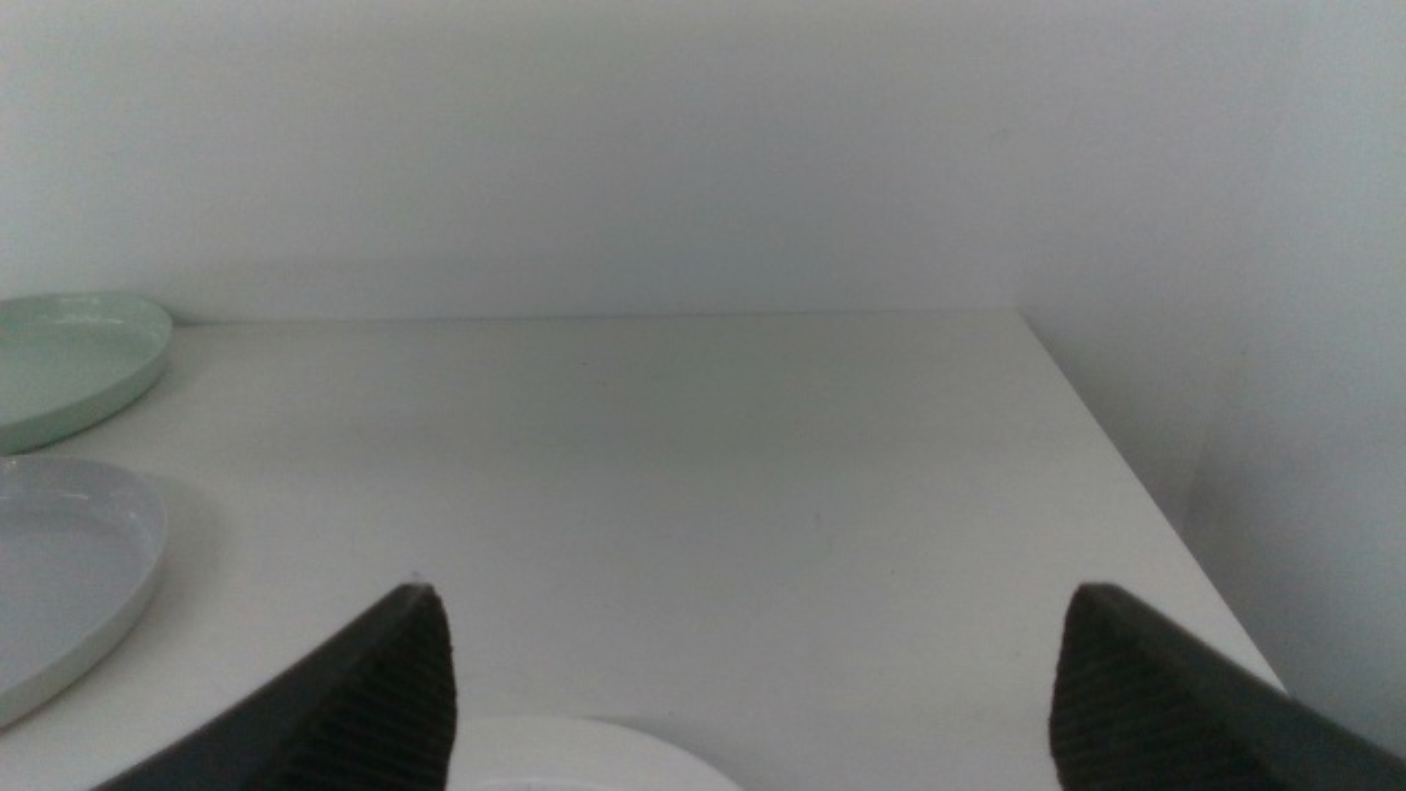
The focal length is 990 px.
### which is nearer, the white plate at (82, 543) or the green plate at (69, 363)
The white plate.

